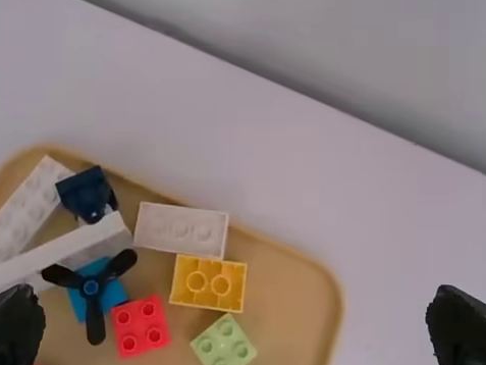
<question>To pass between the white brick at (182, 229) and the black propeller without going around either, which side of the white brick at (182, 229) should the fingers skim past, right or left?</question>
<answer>left</answer>
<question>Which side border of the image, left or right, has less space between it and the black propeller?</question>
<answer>left</answer>
